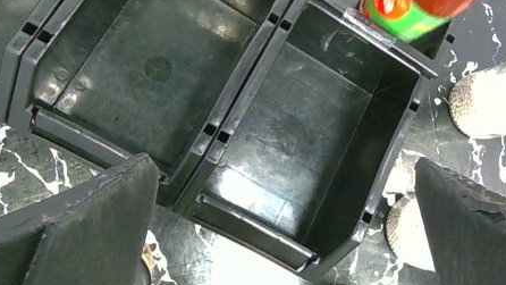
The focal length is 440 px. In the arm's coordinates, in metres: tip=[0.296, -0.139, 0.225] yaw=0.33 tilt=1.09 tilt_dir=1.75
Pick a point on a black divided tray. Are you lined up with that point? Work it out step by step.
Black divided tray: pixel (140, 61)
Where the gripper would land if it went straight down: (212, 187)
Error right in the picture ≈ -0.062 m
Error up in the picture ≈ 0.095 m
Picture right, in the arm's axes = (cos(yaw), sin(yaw)) = (cos(0.33), sin(0.33)) = (0.946, 0.324)
Picture up, in the arm's axes = (-sin(yaw), cos(yaw)) = (-0.324, 0.946)
Move = error right × picture right + error up × picture up = -0.062 × (0.946, 0.324) + 0.095 × (-0.324, 0.946) = (-0.089, 0.070) m
Goal = tip + move = (0.296, -0.139) + (-0.089, 0.070) = (0.207, -0.069) m
Distance to move = √((-0.089)² + 0.070²) = 0.113 m
Lined up (within 0.02 m)? 0.113 ≥ 0.02, so no
